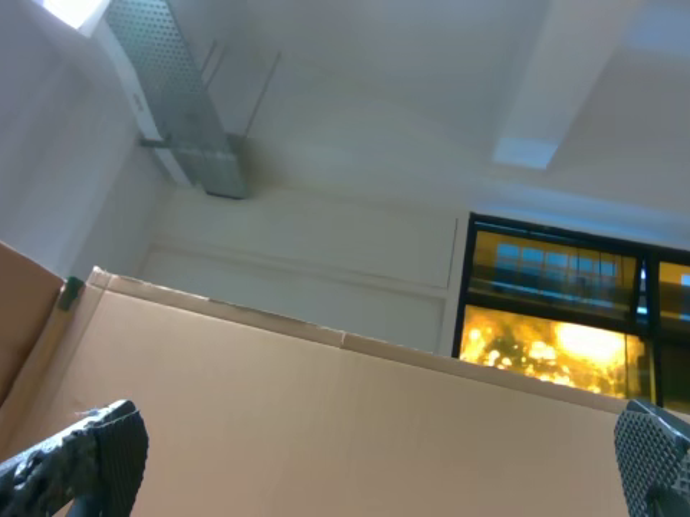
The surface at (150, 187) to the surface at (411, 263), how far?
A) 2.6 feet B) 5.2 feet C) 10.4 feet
B
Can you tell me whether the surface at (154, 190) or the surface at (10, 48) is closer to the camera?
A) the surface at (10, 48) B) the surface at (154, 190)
A
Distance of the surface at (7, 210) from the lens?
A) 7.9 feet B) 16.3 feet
A
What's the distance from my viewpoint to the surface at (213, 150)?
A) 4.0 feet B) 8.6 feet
B
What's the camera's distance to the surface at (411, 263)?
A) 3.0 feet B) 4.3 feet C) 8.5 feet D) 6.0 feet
C
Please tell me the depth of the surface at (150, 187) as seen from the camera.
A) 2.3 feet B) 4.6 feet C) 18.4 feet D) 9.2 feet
D
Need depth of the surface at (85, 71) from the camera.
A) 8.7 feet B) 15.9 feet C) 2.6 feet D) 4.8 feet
A
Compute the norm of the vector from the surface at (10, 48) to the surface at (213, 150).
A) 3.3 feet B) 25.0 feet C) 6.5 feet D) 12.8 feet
A
